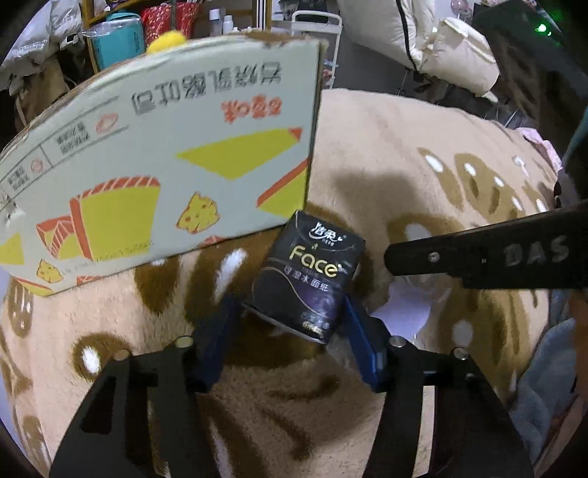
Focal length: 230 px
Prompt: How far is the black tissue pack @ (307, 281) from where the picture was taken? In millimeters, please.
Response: 116 mm.

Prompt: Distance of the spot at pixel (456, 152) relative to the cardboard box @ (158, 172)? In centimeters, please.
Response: 35.7 cm.

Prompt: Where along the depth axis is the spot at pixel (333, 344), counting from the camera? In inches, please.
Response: 4.6 in.

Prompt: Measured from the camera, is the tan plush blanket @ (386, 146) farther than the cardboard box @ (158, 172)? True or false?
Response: True.

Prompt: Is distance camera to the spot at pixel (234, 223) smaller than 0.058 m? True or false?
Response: False.

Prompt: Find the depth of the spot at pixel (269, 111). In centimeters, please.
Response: 8.2 cm.

